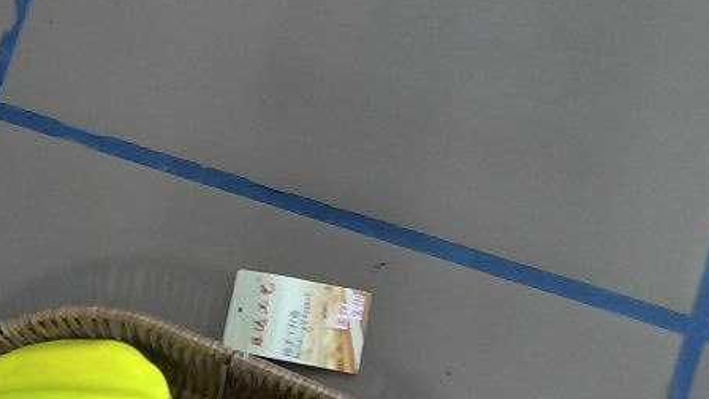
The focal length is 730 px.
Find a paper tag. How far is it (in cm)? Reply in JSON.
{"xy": [293, 320], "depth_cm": 37.9}
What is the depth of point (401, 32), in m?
0.399
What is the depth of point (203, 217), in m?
0.400
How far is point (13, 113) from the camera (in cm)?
41.9
